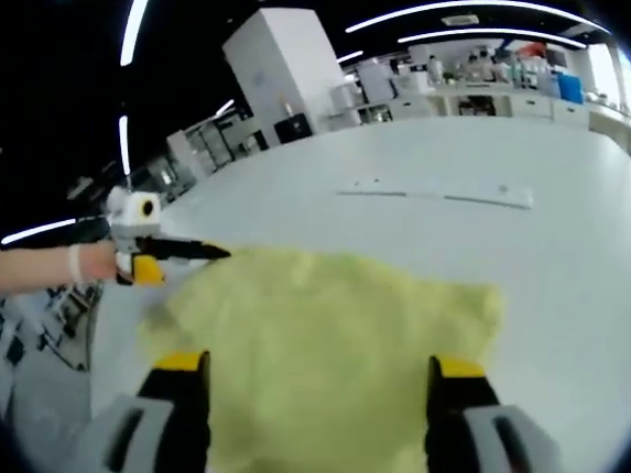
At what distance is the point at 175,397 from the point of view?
5.8 cm

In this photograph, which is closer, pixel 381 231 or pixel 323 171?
pixel 381 231

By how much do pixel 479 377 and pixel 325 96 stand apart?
315.8 centimetres

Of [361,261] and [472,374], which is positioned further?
[361,261]

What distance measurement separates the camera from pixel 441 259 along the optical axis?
18.4 cm

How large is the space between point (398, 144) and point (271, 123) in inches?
113.68

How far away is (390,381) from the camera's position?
0.109 metres

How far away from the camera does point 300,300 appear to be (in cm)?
19.0

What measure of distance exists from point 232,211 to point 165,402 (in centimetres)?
50.0

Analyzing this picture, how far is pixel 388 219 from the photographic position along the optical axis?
0.862 ft

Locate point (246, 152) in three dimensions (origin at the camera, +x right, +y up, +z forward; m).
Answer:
(-1.775, 2.180, 5.486)

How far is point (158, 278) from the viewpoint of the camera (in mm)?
232

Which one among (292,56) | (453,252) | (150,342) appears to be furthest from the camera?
(292,56)

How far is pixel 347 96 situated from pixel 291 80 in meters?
0.720

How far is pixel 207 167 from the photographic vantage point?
577.7 cm

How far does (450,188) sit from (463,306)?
0.641ft

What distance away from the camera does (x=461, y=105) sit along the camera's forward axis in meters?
3.302

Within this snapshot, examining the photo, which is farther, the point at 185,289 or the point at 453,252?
the point at 185,289

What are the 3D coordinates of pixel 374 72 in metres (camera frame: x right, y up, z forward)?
(0.576, 1.621, 1.792)

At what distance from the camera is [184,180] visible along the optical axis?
5.424 metres

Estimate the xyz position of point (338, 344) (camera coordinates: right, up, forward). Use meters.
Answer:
(0.016, -0.073, 0.143)

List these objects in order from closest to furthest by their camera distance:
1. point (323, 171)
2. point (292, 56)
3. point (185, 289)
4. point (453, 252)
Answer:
point (453, 252) < point (185, 289) < point (323, 171) < point (292, 56)

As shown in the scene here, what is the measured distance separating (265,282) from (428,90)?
8.037 ft
